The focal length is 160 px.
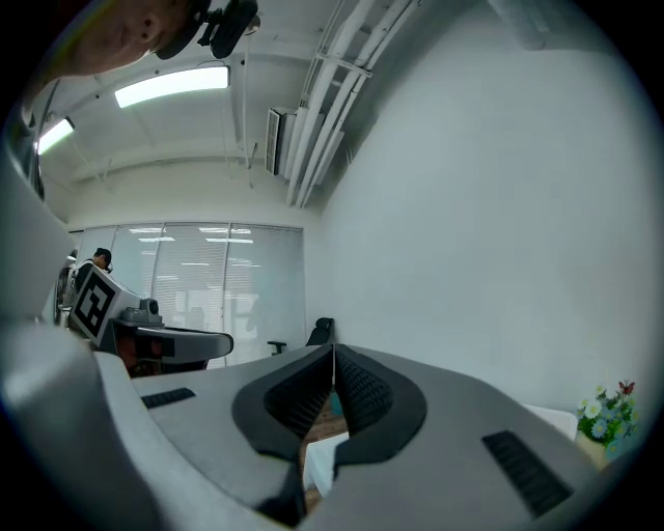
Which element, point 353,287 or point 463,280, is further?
point 353,287

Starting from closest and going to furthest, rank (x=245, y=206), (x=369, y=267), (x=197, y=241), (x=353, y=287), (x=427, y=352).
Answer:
(x=427, y=352) < (x=369, y=267) < (x=353, y=287) < (x=197, y=241) < (x=245, y=206)

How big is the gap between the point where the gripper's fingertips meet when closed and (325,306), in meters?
2.13

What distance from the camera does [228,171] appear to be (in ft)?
7.00

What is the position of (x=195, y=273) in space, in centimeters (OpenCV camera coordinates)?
(-188.2, 11.4, 171.0)

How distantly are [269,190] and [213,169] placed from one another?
3.673 ft

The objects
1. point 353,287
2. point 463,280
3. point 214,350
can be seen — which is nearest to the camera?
point 214,350

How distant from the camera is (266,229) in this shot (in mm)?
2199

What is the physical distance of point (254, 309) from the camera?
191.3cm

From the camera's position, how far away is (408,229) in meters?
0.86

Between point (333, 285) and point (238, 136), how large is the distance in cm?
259.9

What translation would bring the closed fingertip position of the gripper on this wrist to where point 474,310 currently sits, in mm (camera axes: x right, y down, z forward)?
(569, 131, 386)

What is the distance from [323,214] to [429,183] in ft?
6.13

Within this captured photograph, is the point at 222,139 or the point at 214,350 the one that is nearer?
the point at 214,350

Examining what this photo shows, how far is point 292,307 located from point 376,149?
2069 millimetres

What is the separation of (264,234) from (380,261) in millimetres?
1789

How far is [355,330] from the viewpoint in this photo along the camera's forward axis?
137.8cm

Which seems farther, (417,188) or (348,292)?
(348,292)

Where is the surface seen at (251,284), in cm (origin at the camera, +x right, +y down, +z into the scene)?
(-112.5, 26.8, 196.8)

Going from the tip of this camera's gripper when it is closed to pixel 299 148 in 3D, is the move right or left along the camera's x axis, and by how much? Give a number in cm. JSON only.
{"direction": "left", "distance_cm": 37.7}

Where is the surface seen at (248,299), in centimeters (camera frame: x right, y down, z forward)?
(-114.9, 45.8, 191.2)

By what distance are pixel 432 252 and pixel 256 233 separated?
2202 millimetres

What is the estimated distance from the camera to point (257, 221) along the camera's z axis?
2.17 metres

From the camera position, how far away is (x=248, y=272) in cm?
198.9

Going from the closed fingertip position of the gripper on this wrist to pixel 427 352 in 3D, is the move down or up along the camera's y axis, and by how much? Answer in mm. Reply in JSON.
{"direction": "down", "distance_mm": 397}

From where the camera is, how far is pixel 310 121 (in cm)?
115.2

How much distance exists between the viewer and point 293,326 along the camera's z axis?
6.715ft
